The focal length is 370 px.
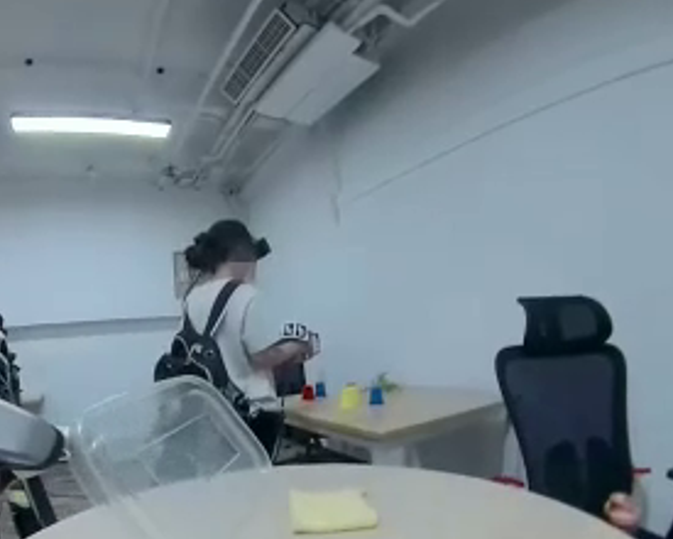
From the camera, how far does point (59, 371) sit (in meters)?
3.03

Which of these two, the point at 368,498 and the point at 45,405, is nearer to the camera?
the point at 368,498

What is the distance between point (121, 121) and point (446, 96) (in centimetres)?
221.3

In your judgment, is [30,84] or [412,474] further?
[30,84]

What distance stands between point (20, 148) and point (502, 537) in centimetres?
438.1

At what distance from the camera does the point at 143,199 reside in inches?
154.47

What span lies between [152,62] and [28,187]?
1.92 meters

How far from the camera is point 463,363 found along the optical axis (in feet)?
6.83

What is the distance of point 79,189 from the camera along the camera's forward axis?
11.514 feet

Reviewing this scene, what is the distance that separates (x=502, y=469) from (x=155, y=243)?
3872 mm

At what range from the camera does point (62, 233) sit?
3.31 m

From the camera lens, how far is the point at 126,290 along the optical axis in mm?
3605

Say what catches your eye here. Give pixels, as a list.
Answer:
- container (167, 434)

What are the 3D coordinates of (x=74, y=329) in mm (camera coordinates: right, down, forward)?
(-2698, 482, 3226)

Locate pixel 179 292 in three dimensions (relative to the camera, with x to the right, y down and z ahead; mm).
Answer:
(-1747, 201, 3965)

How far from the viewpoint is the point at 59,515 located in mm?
1588

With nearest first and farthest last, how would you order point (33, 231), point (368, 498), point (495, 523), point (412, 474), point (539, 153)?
point (495, 523) → point (368, 498) → point (412, 474) → point (539, 153) → point (33, 231)

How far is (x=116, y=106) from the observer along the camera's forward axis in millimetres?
3003
